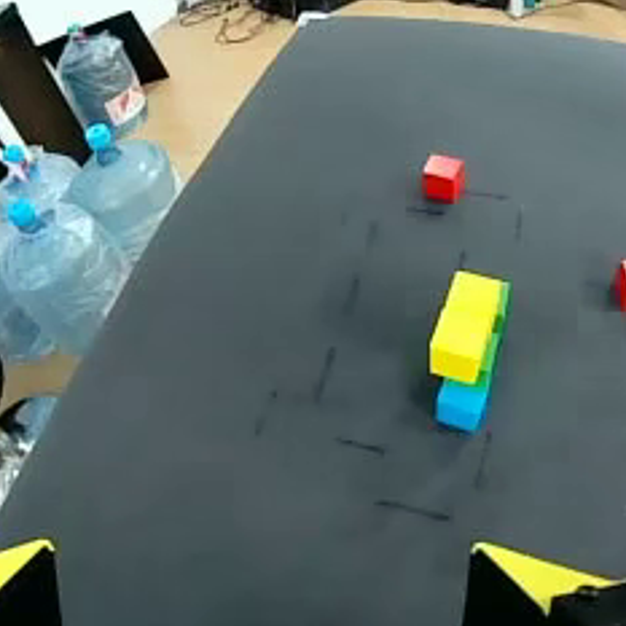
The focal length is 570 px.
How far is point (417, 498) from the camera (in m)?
0.359
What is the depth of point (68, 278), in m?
1.199
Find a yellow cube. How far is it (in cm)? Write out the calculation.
Position in the image: (463, 334)
Endpoints: (449, 376), (471, 310)
Span in the image = sqrt((471 - 449)^2 + (376 - 310)^2) = 70 px
Real span ≈ 4.2 cm
Depth = focal length * real span / span in the image = 570 * 4.2 / 70 = 34.2 cm
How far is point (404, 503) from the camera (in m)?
0.360
